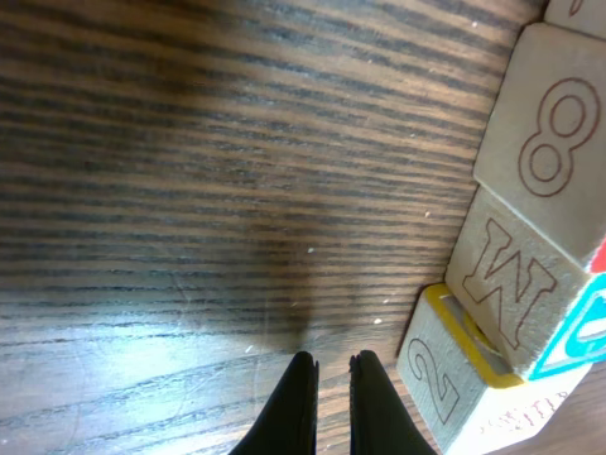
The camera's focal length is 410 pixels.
What's the range from the camera to the spot at [441, 243]?
[a] 23 cm [b] 15 cm [c] 37 cm [d] 9 cm
[d] 9 cm
Estimate depth: the spot at [187, 359].
[a] 9 cm [b] 14 cm
[a] 9 cm
Camera-to-spot at [376, 267] range?
[a] 4 cm [b] 9 cm [c] 19 cm [d] 2 cm
[b] 9 cm
how far away is the spot at [126, 245] from the camera in this shot
[a] 21 cm [b] 7 cm [c] 12 cm
[b] 7 cm
Find the real distance, not the image one, between the spot at [441, 243] and the spot at [219, 311].
[a] 3 cm [b] 5 cm
[b] 5 cm
Find the real distance, not the image one, between the spot at [61, 311] and the spot at [187, 359]. I need it in cm.
3 cm
What depth does the camera see the spot at [61, 311] at?
[a] 16 cm [b] 7 cm [c] 34 cm
[b] 7 cm
